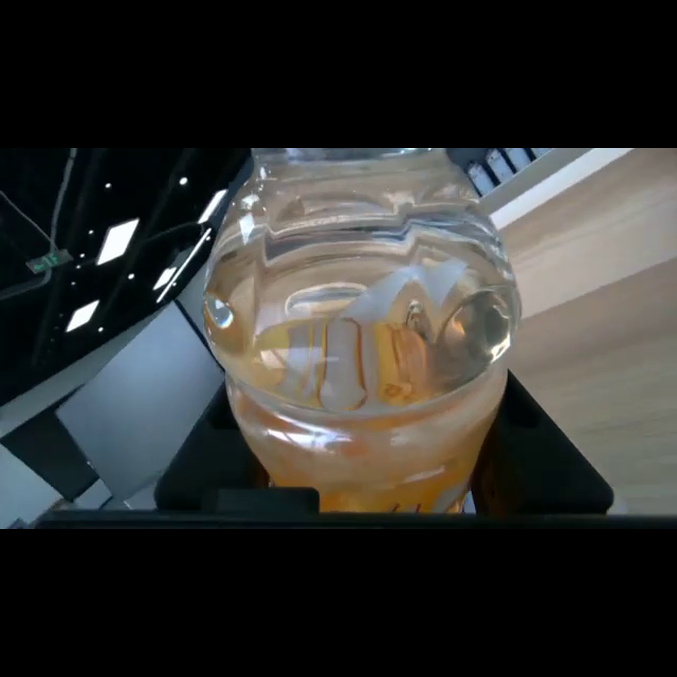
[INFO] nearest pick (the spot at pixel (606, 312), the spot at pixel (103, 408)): spot at pixel (606, 312)
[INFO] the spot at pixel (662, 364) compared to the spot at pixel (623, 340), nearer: spot at pixel (662, 364)
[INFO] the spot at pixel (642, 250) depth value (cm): 41
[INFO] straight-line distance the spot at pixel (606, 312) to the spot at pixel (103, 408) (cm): 112
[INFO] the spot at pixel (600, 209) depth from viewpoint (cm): 41
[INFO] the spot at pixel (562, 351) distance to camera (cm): 40
